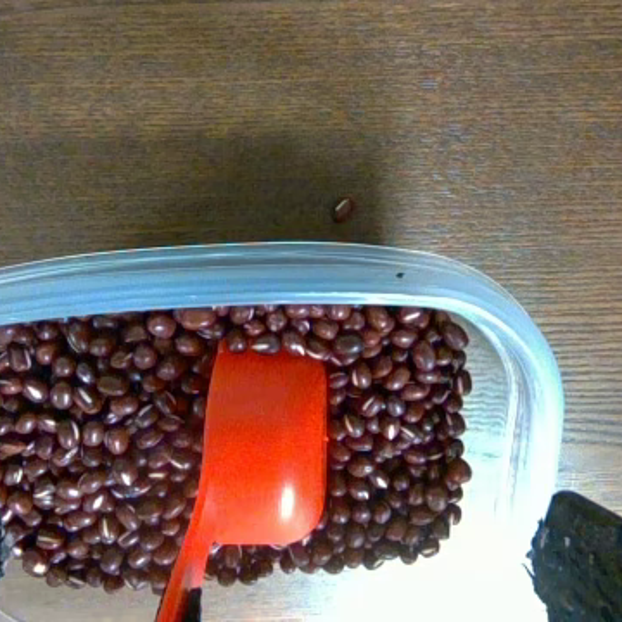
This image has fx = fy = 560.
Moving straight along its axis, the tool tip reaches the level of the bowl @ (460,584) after 4.0 in.
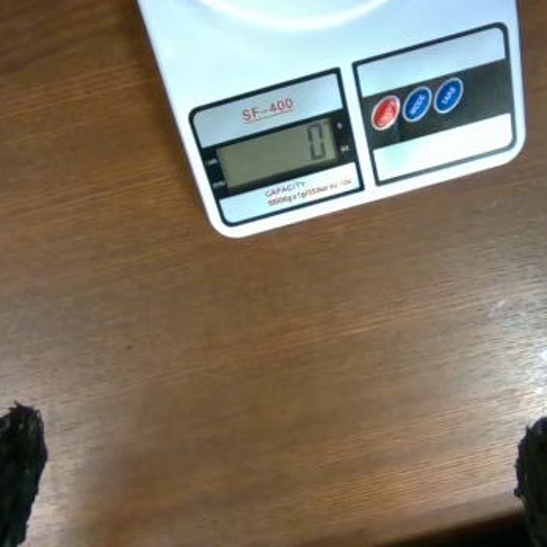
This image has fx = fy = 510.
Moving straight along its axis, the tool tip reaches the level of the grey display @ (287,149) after 6.2 in.
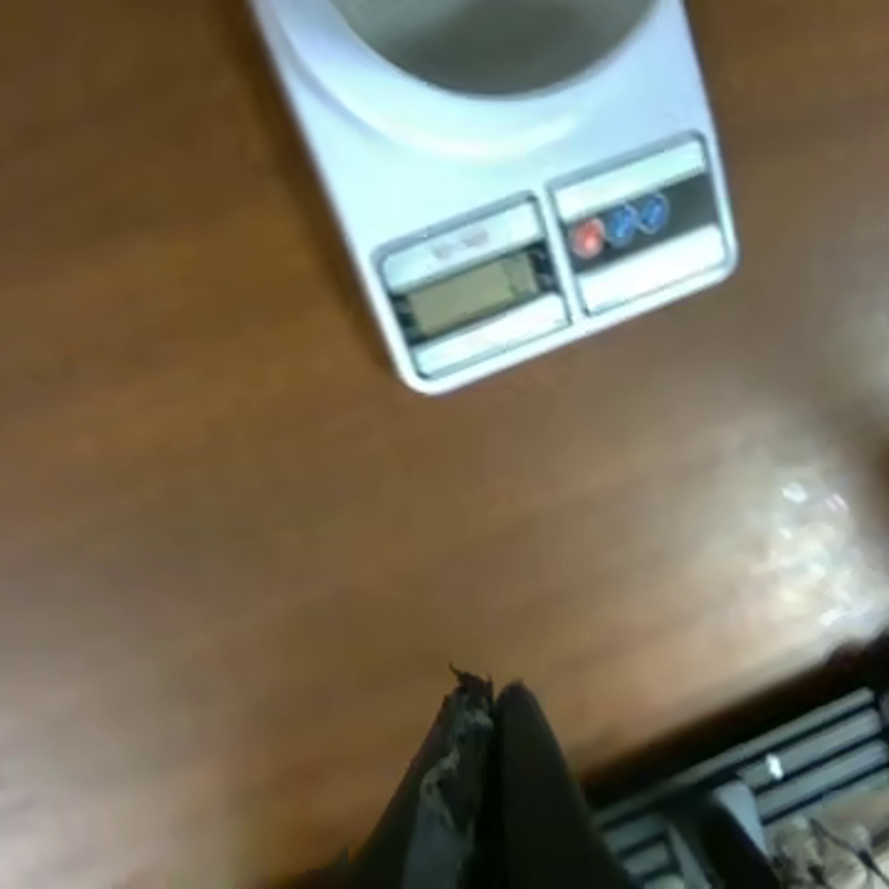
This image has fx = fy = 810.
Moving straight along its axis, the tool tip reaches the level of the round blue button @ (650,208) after 10.5 in.
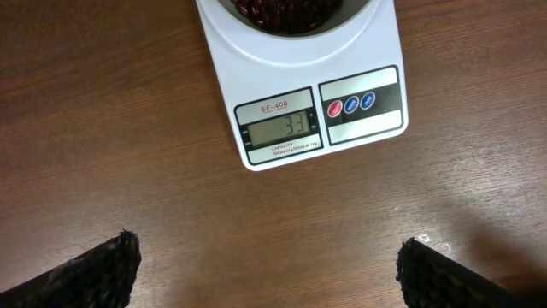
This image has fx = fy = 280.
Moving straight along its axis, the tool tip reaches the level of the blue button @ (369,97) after 6.5 in.
